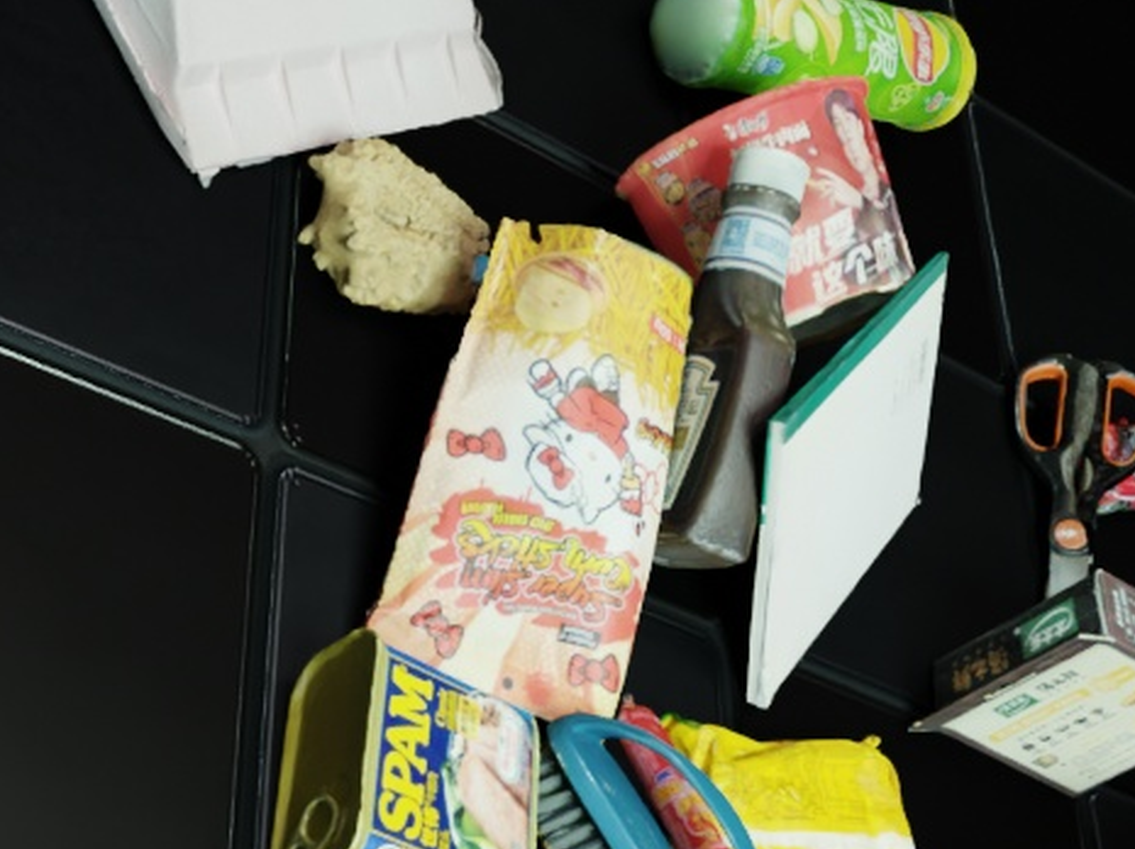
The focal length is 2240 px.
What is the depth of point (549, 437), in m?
0.92
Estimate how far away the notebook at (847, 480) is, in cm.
107.0
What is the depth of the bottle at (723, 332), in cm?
102.5
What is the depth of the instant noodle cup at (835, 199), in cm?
112.4
